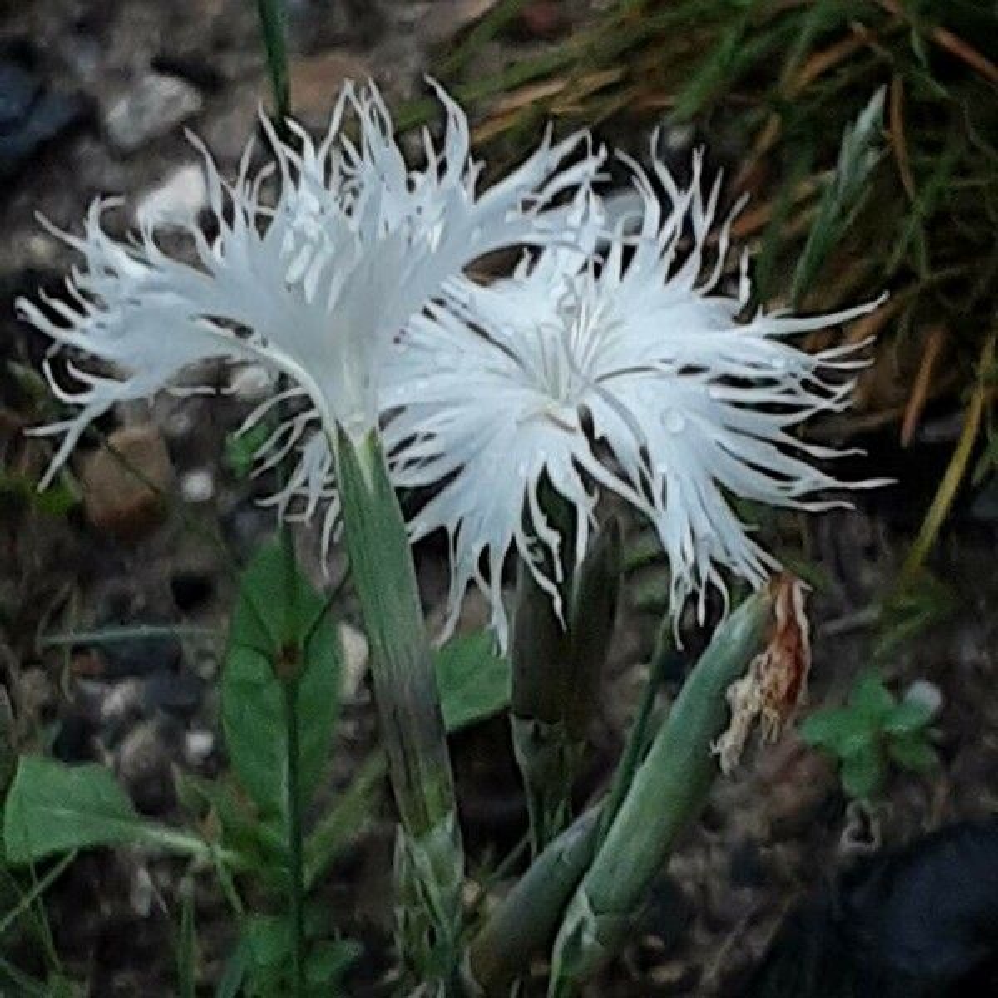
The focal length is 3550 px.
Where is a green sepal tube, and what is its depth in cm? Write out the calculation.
Position in the image: (403, 709)
Edges: (363, 439), (448, 993)
Size in pixels = √((448 − 363)² + (993 − 439)²) = 560 px
Physical size ≈ 2.7 cm
Distance = focal length × physical size ÷ size in pixels = 3550 × 2.7 ÷ 560 = 17.1 cm
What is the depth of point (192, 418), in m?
0.27
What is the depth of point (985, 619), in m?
0.26
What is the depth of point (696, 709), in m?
0.17
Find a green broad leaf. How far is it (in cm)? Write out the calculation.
Position in the image: (261, 689)
Edges: (278, 815), (281, 546)
Size in pixels = √((281 − 278)² + (815 − 546)²) = 269 px
Physical size ≈ 1.6 cm
Distance = focal length × physical size ÷ size in pixels = 3550 × 1.6 ÷ 269 = 21.1 cm
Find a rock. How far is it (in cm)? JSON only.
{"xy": [127, 483], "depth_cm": 26.6}
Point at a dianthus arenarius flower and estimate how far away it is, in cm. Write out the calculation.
Position in the image: (293, 275)
Edges: (49, 380), (592, 155)
Size in pixels = √((592 − 49)² + (380 − 155)²) = 588 px
Physical size ≈ 2.8 cm
Distance = focal length × physical size ÷ size in pixels = 3550 × 2.8 ÷ 588 = 16.9 cm
